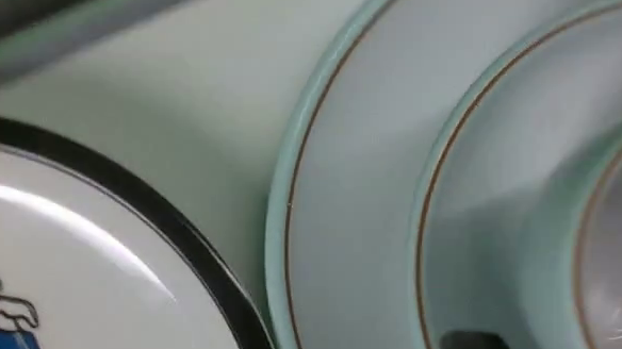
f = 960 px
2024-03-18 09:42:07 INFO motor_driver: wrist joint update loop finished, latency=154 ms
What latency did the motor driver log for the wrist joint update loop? The logged latency was 154 ms.
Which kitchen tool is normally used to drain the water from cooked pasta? A colander
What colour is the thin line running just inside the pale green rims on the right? The thin line is brown.
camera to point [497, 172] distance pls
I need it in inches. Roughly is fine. 9 inches
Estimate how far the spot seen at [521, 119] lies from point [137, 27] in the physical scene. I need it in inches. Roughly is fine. 4 inches
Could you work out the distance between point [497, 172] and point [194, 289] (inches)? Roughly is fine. 3 inches
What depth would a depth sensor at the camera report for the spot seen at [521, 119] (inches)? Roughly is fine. 9 inches
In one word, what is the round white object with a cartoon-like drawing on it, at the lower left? Plate
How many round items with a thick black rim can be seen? Just one
